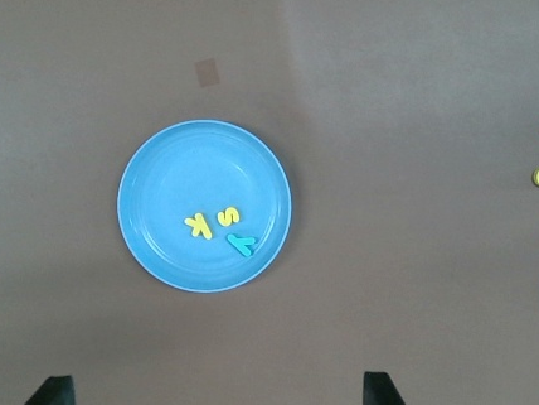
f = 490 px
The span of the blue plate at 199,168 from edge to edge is 197 millimeters.
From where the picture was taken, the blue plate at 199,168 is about 569 millimeters away.
